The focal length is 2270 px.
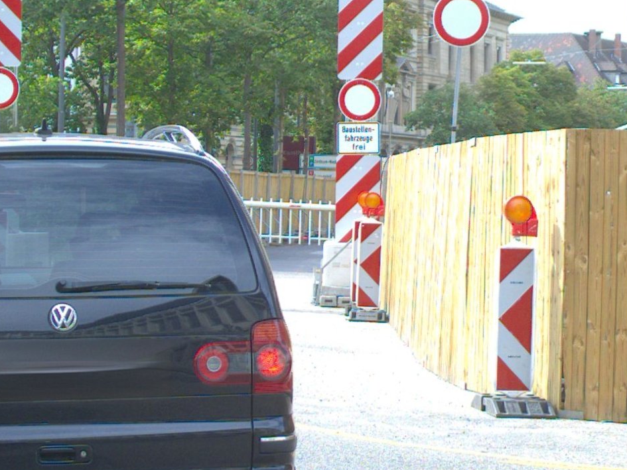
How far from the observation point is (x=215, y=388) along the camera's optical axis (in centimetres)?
741

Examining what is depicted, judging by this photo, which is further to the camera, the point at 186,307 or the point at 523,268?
the point at 523,268

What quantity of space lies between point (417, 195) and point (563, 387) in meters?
11.0

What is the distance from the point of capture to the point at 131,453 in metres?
7.34

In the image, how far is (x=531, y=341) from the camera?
16.0m

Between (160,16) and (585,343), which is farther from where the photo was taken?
(160,16)

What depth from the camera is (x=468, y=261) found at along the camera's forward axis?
1931 centimetres

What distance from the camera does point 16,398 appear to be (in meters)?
7.29

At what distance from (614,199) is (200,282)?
8.49m

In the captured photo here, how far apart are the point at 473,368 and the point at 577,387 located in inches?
121

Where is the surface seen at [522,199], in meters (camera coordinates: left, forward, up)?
(-1.58, 17.17, 0.26)

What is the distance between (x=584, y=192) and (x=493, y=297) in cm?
243

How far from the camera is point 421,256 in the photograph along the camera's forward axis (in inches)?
991

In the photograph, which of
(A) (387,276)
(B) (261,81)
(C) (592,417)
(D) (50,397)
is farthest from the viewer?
(B) (261,81)

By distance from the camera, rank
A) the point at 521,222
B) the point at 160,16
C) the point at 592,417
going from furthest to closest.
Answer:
the point at 160,16, the point at 521,222, the point at 592,417

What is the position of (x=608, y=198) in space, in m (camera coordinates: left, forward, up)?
(-2.03, 15.63, 0.25)

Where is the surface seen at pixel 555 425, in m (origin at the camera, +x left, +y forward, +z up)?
(-1.66, 15.54, -1.30)

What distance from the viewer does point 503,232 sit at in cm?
1777

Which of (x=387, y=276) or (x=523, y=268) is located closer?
(x=523, y=268)

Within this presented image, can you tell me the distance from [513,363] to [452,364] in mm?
4302

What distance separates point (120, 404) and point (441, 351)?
44.3 feet

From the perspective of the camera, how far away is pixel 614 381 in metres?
15.6

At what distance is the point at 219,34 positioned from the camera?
189ft
